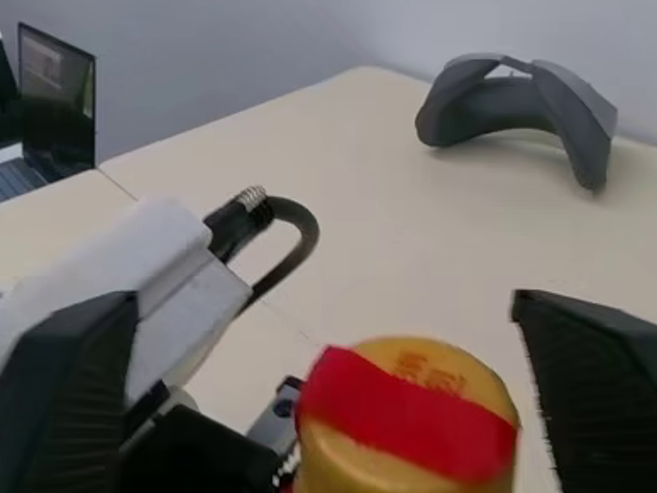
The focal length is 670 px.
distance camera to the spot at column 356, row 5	33.0 inches
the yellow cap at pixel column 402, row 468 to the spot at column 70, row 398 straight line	1.5 inches
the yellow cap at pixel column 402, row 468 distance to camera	3.1 inches
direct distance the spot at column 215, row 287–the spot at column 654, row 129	23.7 inches
